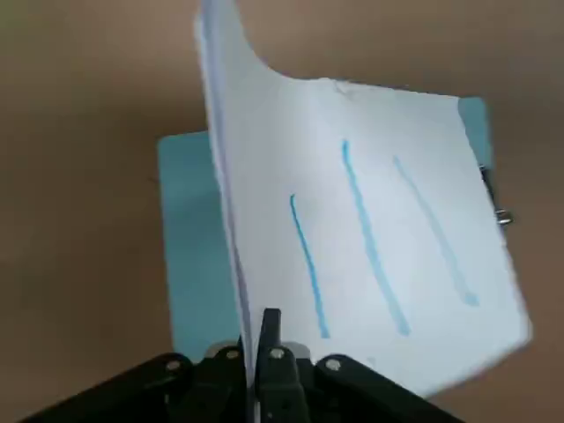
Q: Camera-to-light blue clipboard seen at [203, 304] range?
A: The camera depth at the light blue clipboard seen at [203, 304] is 0.326 meters.
